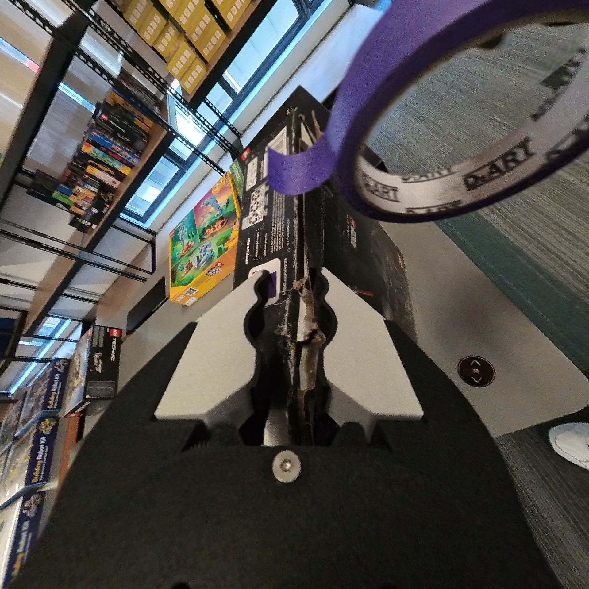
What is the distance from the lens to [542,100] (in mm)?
947

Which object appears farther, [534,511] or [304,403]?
[534,511]

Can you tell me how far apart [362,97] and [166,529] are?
0.11 meters

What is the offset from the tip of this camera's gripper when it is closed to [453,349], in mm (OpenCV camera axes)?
(198, 83, 153)

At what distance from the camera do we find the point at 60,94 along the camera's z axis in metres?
1.66

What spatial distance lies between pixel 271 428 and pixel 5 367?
4085 millimetres

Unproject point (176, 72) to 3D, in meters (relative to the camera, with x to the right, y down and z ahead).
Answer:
(-0.620, -1.171, 1.302)

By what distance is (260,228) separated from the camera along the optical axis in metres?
0.17

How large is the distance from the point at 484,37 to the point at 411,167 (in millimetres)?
1359

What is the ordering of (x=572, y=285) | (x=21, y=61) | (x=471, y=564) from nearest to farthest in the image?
1. (x=471, y=564)
2. (x=572, y=285)
3. (x=21, y=61)

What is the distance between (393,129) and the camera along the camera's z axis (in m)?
1.32

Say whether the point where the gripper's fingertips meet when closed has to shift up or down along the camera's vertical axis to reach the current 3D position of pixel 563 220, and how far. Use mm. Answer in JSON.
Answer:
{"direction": "up", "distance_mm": 229}

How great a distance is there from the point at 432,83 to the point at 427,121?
0.23 meters

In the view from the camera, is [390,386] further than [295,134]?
No

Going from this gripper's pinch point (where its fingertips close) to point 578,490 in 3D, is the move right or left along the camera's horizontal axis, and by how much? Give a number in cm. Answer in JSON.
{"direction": "right", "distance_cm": 73.1}

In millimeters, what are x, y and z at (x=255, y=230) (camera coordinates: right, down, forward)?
(-28, -46, 176)

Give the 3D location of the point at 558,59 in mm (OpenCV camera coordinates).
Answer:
(1021, -907, 954)

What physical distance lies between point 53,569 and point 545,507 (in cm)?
107.5

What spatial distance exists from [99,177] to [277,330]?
89.24 inches

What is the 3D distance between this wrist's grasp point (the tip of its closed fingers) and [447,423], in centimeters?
11.0

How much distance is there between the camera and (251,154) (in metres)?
0.21

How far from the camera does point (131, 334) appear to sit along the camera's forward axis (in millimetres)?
888

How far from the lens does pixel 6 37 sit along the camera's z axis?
4.768 feet

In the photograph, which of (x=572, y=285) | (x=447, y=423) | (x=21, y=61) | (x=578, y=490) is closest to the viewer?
(x=447, y=423)

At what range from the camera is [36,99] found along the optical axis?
122.7 centimetres

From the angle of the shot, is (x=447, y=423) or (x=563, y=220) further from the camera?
(x=563, y=220)

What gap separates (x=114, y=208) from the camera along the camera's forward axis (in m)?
1.74
